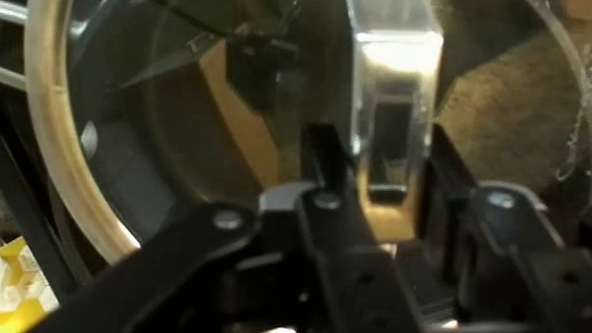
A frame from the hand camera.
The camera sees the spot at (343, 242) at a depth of 11.1 centimetres.
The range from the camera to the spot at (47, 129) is 19.1 centimetres.
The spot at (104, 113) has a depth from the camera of 20.0 centimetres.
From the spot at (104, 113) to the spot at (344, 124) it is 6.9 centimetres.
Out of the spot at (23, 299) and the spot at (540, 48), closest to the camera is the spot at (540, 48).
